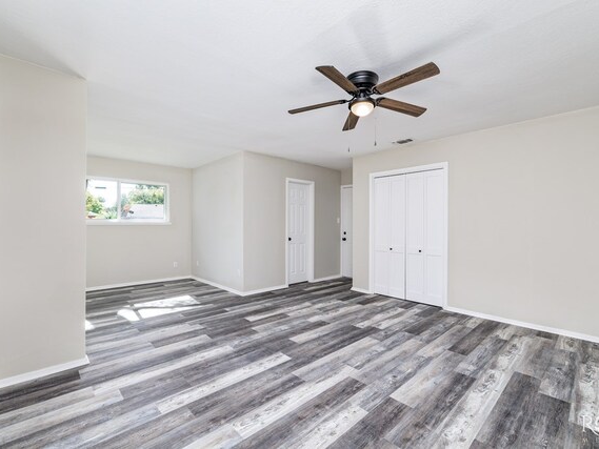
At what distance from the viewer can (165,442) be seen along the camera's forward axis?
1.78 m

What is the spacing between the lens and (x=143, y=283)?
6.25m

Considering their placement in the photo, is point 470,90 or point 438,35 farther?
point 470,90

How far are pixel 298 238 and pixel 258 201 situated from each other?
124 centimetres

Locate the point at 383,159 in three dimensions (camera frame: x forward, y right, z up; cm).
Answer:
(504, 146, 112)

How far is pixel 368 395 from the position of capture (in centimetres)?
218

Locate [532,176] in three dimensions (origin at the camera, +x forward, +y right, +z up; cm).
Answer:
(342, 280, 58)

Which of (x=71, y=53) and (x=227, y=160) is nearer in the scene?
(x=71, y=53)

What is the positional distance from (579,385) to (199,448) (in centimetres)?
282

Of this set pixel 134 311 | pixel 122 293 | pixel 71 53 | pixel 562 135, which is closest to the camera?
pixel 71 53

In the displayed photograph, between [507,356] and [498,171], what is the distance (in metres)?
2.25

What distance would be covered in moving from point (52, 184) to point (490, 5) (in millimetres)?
3419

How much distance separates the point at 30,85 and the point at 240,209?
3.13 m

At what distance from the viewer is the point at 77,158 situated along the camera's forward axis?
8.88 ft

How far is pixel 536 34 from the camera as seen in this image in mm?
1879

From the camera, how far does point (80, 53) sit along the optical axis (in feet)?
7.60

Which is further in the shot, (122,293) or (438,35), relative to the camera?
(122,293)

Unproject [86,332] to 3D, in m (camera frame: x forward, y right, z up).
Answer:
(3.54, -2.42, -1.24)

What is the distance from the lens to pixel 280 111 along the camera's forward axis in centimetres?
339

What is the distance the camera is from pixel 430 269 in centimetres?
444

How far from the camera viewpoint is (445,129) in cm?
385

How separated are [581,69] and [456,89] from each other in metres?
0.92

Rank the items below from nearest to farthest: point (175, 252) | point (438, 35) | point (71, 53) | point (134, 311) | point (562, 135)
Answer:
1. point (438, 35)
2. point (71, 53)
3. point (562, 135)
4. point (134, 311)
5. point (175, 252)
